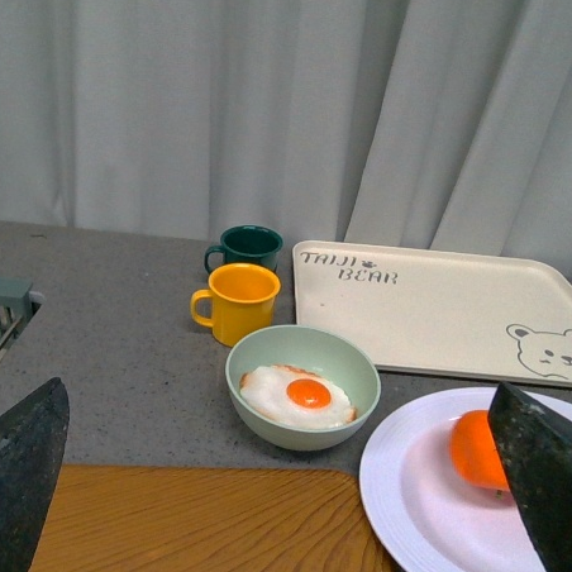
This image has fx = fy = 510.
(1) Is the plate at x=458, y=538 leftwards compared to the claw?
Solution: no
(2) Would the plate at x=458, y=538 remain out ahead of the end effector after it moves 32 cm forward?
Solution: no
